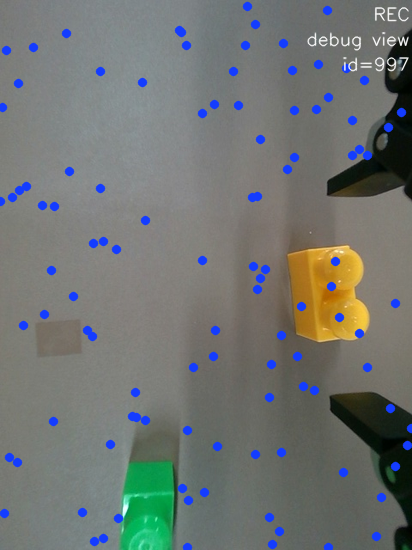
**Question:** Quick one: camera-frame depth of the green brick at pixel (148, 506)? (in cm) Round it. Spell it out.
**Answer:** nineteen centimetres

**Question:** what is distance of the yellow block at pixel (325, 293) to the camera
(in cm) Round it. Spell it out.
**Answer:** twenty-two centimetres

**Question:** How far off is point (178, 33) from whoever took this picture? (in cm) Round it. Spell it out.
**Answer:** twenty-five centimetres

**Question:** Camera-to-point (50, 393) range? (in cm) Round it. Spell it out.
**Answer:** twenty-two centimetres

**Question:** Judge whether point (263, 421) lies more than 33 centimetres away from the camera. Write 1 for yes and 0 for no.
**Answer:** 0

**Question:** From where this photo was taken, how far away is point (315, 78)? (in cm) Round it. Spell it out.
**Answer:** twenty-six centimetres

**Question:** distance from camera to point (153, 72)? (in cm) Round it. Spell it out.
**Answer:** twenty-four centimetres

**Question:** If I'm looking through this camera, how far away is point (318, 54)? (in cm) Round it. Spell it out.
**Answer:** twenty-seven centimetres

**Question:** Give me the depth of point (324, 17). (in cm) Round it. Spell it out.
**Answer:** twenty-seven centimetres

